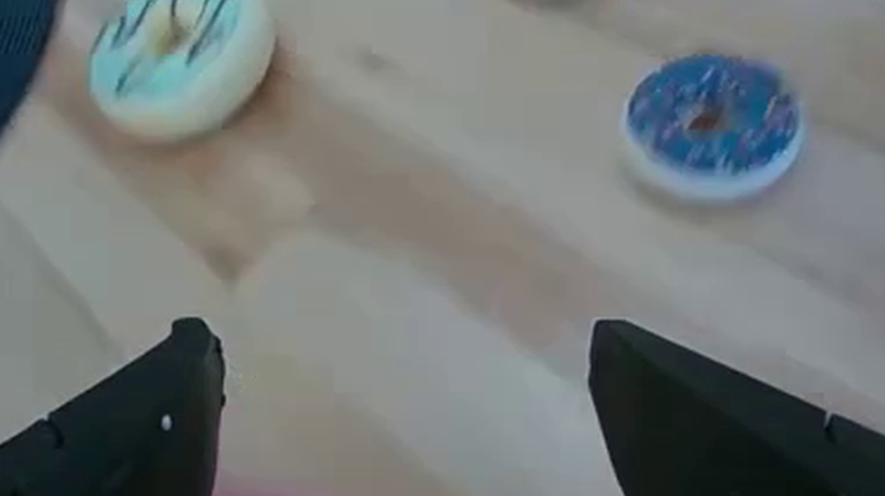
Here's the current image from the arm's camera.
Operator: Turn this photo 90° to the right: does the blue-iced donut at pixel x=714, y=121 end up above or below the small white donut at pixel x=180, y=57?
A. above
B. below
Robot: B
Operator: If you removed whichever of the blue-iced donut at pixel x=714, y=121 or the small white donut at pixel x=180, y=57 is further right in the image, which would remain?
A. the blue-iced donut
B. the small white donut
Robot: B
